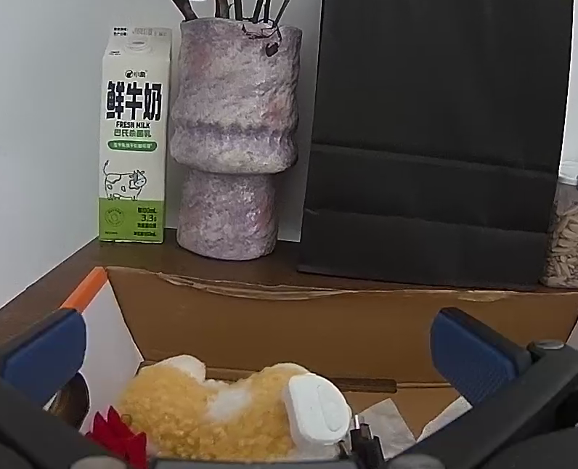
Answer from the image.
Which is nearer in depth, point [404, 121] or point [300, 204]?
point [404, 121]
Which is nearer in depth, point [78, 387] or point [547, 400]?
point [547, 400]
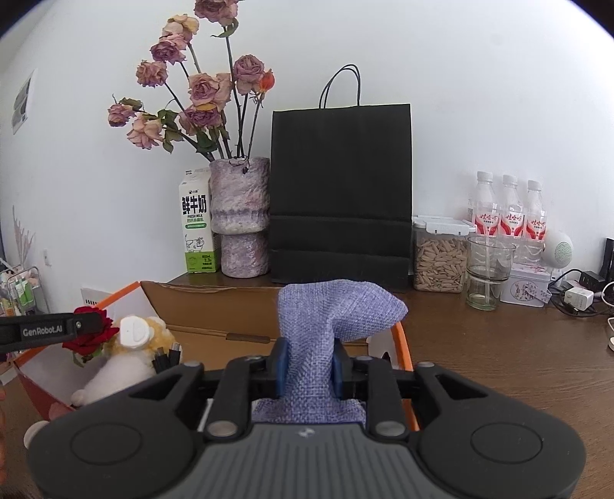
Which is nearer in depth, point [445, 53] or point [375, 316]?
point [375, 316]
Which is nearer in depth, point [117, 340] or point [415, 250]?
point [117, 340]
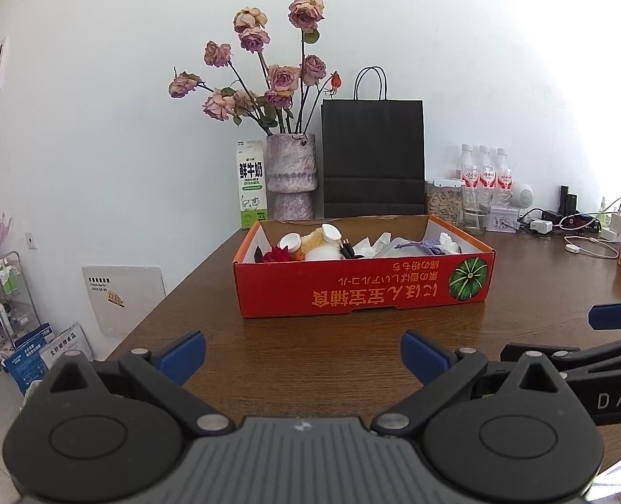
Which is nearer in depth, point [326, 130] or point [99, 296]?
point [326, 130]
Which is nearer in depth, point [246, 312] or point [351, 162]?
point [246, 312]
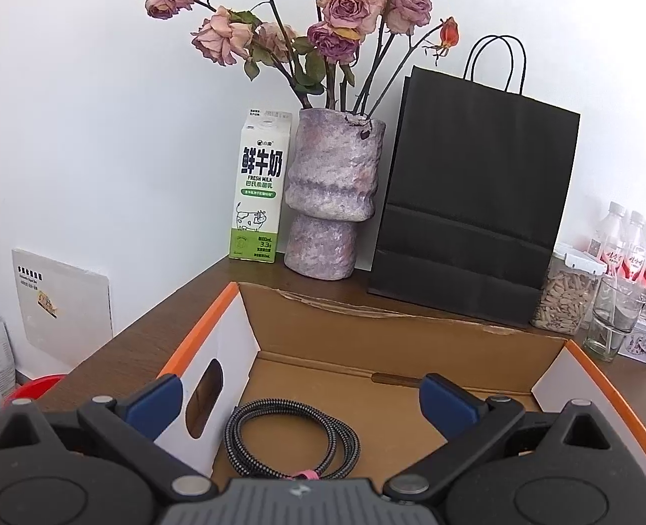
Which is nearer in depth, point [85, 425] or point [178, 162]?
point [85, 425]
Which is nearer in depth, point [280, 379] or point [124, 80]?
point [280, 379]
